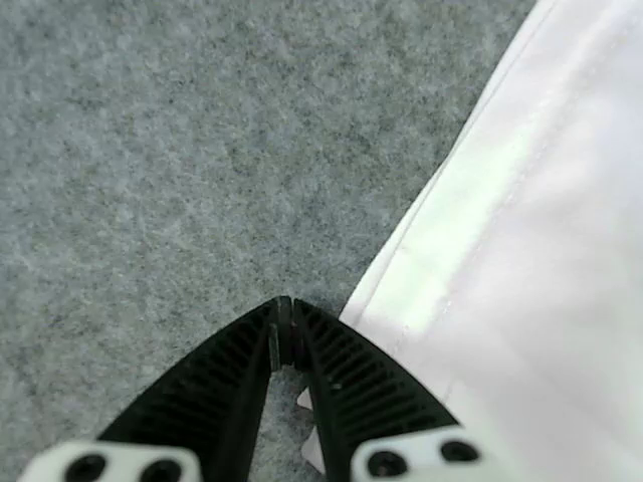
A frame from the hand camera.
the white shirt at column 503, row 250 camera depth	121mm.
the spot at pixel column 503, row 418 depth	124mm.
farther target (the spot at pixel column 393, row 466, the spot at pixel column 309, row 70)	The spot at pixel column 309, row 70.
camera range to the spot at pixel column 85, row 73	132mm.
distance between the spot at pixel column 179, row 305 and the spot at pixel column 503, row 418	96mm.
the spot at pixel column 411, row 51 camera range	124mm.
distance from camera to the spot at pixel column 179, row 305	134mm.
